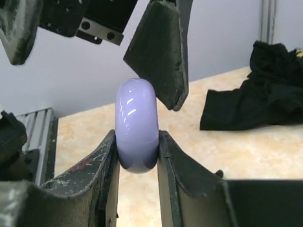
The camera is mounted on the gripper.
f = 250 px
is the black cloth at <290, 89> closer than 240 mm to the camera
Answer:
No
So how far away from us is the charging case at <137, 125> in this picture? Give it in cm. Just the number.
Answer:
11
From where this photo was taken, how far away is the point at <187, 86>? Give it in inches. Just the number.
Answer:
5
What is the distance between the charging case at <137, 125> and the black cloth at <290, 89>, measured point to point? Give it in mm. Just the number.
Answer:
500
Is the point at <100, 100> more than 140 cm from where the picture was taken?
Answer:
No
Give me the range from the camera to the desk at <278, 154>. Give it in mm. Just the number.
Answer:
472
